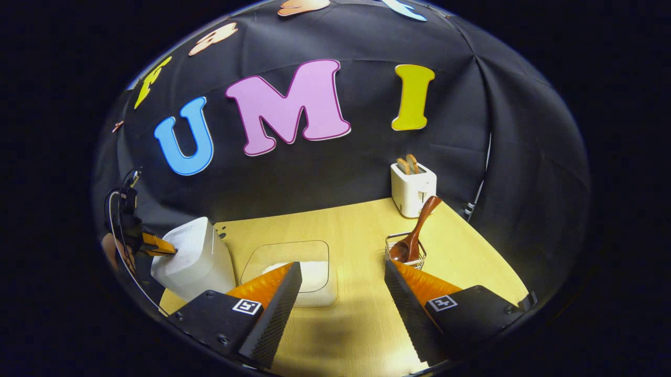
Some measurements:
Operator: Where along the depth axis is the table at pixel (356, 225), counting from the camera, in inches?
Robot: 22.4 inches
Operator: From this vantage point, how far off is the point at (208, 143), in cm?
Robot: 43.3 centimetres
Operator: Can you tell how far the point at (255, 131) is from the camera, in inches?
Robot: 17.5 inches
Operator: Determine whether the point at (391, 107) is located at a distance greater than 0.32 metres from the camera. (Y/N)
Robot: Y
